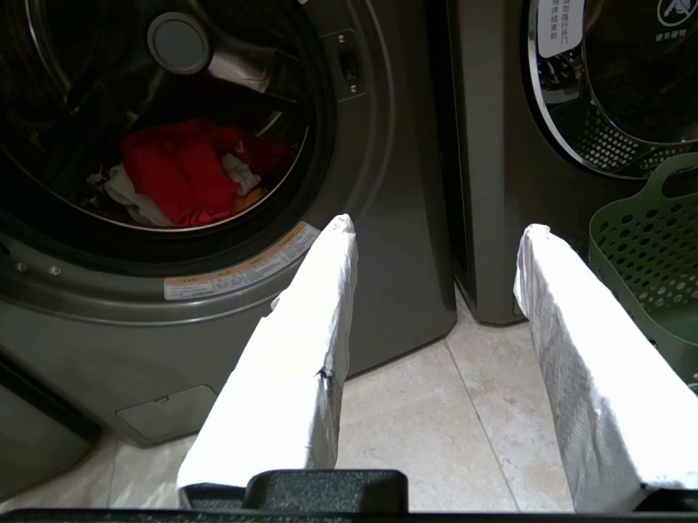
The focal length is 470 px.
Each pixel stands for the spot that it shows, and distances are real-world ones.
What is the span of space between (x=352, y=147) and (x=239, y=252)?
22.1 centimetres

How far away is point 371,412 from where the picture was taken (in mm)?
854

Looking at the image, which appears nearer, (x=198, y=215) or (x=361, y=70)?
(x=361, y=70)

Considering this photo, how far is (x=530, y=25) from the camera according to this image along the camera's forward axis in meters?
0.508

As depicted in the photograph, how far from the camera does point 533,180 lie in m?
0.664

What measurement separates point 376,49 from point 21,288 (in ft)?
1.729

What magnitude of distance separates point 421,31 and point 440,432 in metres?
0.621

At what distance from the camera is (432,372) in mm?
884

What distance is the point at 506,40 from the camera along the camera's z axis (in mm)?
522

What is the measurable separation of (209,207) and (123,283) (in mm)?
184

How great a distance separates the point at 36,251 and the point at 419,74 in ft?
1.697

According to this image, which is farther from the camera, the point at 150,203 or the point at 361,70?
the point at 150,203

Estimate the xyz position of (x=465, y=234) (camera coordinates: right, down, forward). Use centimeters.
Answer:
(19.5, -4.4, 77.7)

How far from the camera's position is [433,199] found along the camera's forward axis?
69.4cm

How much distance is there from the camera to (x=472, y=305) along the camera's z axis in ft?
3.010

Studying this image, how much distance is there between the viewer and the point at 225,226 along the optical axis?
0.742 meters

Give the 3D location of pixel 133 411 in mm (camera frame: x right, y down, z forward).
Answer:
(-354, 249, 816)

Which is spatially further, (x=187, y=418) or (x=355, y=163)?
(x=187, y=418)

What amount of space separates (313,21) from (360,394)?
24.72 inches

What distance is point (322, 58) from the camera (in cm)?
55.7

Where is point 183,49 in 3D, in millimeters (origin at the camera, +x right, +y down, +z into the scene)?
(-317, -410, 956)
